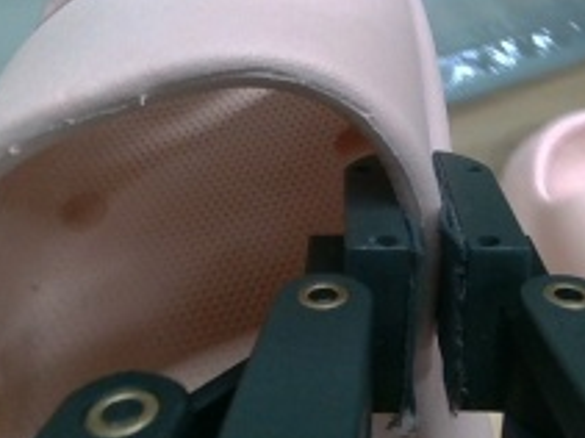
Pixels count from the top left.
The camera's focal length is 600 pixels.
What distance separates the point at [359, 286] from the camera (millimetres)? Its depth is about 77 millimeters.
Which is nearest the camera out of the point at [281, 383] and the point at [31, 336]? The point at [281, 383] is closest.
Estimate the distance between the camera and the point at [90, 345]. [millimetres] Looks like 132 millimeters.
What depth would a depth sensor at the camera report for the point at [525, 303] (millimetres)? Maybe 70 millimeters.
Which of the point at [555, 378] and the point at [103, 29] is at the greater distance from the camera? The point at [103, 29].
